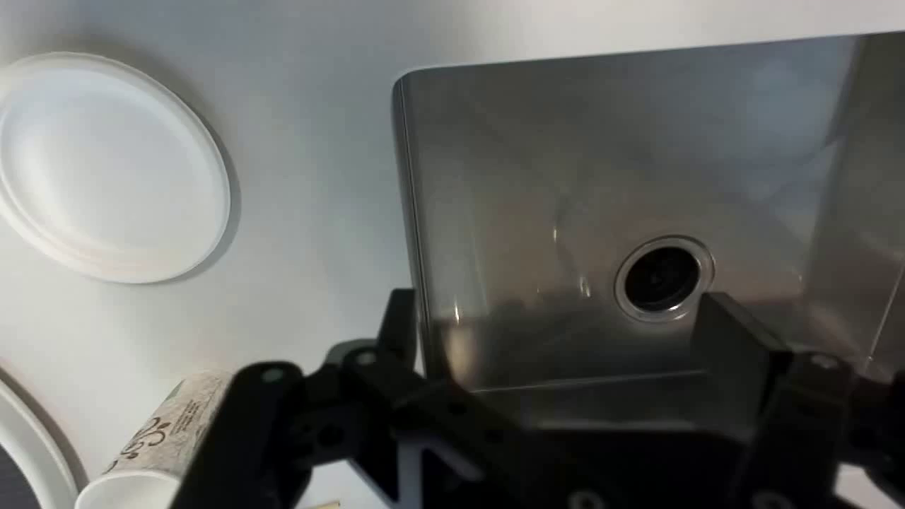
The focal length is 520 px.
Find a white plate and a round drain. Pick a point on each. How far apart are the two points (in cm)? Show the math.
White plate: pixel (114, 182), depth ~ 35.0 cm
Round drain: pixel (664, 276), depth ~ 62.0 cm
Gap in the image plane ~ 48.5 cm
Depth gap = 62.0 - 35.0 = 27.0 cm
Distance = sqrt(gap in the image plane**2 + depth gap**2) = sqrt(48.5**2 + 27.0**2) = 55.5 cm
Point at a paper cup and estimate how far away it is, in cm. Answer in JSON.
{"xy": [136, 485], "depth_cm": 32.8}
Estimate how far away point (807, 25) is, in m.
0.313
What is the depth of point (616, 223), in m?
0.574
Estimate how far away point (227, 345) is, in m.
0.412
